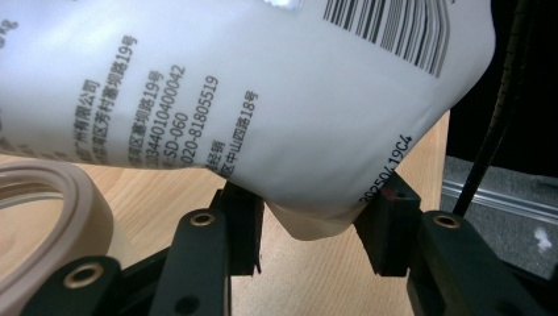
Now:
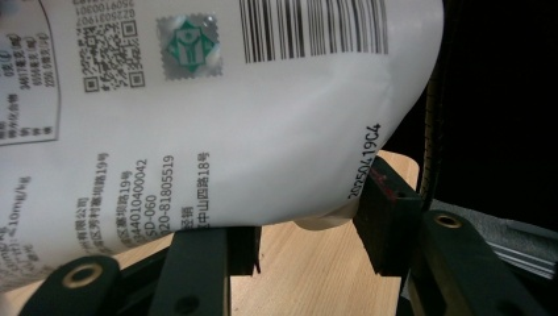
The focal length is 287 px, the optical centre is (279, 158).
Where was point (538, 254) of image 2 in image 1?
out of view
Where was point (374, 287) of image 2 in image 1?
hidden
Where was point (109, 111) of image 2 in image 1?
out of view
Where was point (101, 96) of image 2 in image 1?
out of view
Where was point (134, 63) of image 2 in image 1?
out of view
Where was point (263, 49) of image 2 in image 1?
moved
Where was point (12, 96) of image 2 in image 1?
out of view
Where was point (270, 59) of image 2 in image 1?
moved
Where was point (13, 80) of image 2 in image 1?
out of view
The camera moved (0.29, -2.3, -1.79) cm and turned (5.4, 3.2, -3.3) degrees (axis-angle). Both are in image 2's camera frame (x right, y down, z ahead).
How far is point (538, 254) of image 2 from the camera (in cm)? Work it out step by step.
Same point in image 1: out of view, so can't triangulate
Depth by eye ≈ 103.6 cm
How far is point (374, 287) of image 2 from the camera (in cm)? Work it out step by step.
Same point in image 1: hidden, so can't triangulate
Depth by eye ≈ 20.5 cm
